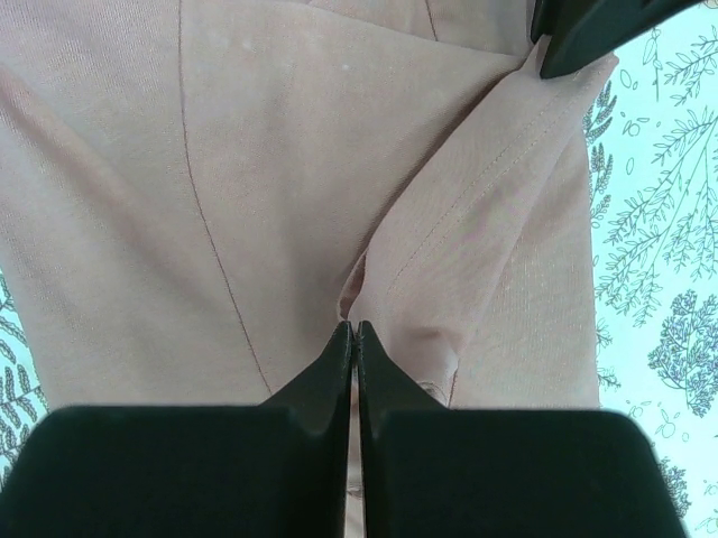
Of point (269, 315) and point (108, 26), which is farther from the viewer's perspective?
point (269, 315)

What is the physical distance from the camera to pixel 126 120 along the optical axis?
5.67 inches

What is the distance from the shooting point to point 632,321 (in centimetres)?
22.3

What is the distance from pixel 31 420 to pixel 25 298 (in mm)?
49

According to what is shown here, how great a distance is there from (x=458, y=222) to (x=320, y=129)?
64 millimetres

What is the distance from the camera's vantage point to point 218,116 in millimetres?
152

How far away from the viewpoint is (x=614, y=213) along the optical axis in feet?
0.689

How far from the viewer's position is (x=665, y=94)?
0.674ft

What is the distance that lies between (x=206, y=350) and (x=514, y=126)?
148 millimetres

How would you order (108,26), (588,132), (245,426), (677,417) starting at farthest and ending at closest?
(677,417)
(588,132)
(108,26)
(245,426)

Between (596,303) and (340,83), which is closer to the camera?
(340,83)

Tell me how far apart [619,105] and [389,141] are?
117 millimetres

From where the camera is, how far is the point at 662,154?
0.691 ft

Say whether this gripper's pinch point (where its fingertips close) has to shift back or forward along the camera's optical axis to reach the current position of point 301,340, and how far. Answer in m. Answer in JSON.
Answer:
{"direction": "forward", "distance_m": 0.032}

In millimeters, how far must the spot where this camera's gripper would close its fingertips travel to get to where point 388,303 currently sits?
29

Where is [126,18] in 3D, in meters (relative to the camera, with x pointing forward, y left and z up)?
(0.138, 0.074, 0.081)

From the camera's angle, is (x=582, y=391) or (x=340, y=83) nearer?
(x=340, y=83)

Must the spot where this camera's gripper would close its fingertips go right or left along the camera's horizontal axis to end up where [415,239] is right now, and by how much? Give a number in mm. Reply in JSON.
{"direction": "right", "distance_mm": 23}

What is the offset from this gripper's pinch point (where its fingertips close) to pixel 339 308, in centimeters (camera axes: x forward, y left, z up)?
(2.8, 0.7, 0.5)

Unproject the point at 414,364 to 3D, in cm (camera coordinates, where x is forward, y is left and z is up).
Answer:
(17.9, -2.2, -3.7)

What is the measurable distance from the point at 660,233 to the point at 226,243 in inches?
8.16

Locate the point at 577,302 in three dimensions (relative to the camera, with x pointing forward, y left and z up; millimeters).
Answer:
(201, -100, -13)

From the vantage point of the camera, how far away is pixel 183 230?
160 millimetres

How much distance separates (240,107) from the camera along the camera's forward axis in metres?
0.154

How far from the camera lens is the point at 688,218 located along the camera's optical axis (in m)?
0.220

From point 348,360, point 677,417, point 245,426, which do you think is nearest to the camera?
point 245,426

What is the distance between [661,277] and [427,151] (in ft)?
0.479
